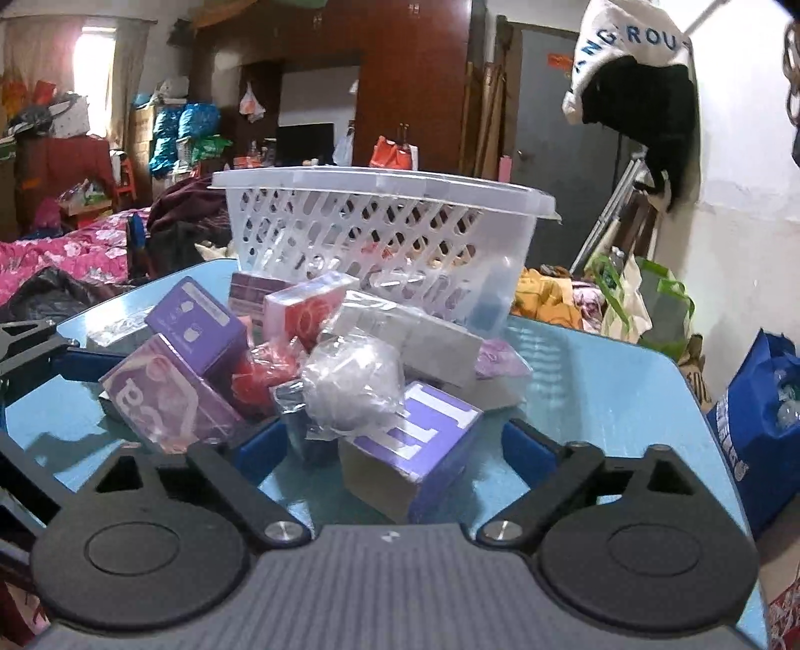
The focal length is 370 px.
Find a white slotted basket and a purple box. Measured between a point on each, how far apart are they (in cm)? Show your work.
White slotted basket: pixel (443, 244), depth ≈ 24.7 cm
Purple box: pixel (401, 472), depth ≈ 12.7 cm
Gap across the image ≈ 11.4 cm
Depth gap = 24.7 - 12.7 = 12.0 cm
Straight-line distance = √(gap across the image² + depth gap²) = √(11.4² + 12.0²) = 16.6 cm
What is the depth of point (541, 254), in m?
2.542
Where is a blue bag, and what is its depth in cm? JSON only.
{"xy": [201, 118], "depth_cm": 248.6}
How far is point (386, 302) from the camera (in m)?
0.187
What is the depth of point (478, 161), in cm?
244.8
